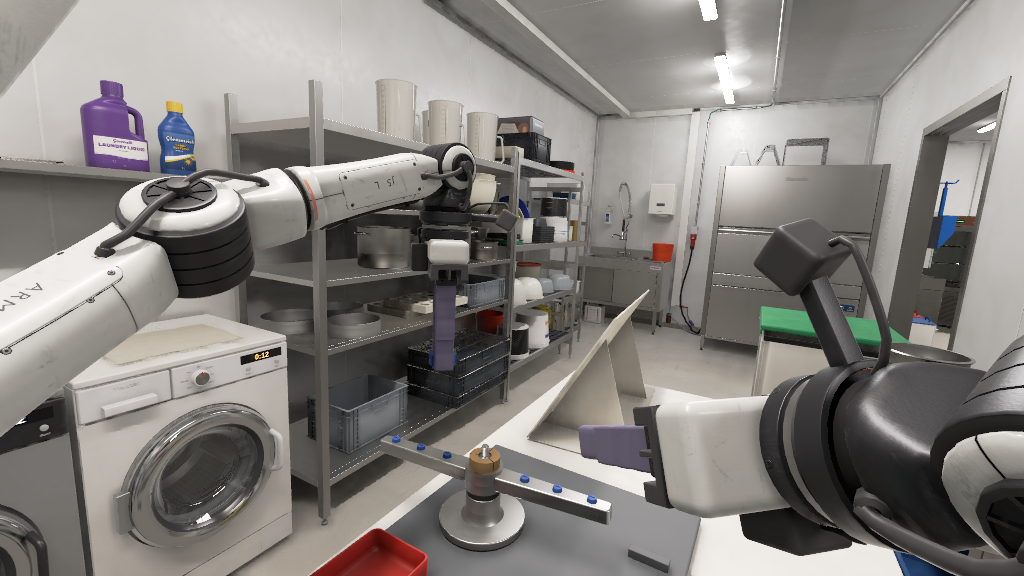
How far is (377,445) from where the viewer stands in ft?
7.044

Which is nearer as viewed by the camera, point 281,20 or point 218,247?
point 218,247

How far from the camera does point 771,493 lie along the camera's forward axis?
0.617 ft

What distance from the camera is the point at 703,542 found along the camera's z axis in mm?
612

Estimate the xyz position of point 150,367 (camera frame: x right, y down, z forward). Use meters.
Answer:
(-1.062, 0.233, 1.291)

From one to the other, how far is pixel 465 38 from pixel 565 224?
5.395ft

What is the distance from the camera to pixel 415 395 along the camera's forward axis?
272.2 cm

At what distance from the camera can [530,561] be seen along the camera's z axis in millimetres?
547

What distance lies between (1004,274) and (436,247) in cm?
258.0

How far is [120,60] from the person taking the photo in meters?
1.585

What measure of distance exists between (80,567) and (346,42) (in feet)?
7.968

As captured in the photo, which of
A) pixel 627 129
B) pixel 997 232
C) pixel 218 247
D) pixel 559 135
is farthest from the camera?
pixel 627 129

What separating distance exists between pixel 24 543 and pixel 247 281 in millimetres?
1214

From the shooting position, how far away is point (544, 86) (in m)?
4.475

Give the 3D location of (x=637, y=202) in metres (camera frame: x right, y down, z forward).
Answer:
(1.655, -1.127, 5.796)

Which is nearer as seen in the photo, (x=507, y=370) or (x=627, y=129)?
(x=507, y=370)

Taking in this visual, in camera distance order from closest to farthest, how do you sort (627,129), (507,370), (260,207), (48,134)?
(260,207), (48,134), (507,370), (627,129)

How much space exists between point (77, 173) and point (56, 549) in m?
1.037

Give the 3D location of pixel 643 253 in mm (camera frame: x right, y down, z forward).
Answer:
(1739, -456, 5814)

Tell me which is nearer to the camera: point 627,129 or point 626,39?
point 626,39

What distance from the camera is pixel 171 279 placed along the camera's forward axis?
1.123 feet

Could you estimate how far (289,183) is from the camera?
0.417 metres

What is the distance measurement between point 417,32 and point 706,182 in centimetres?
392.7
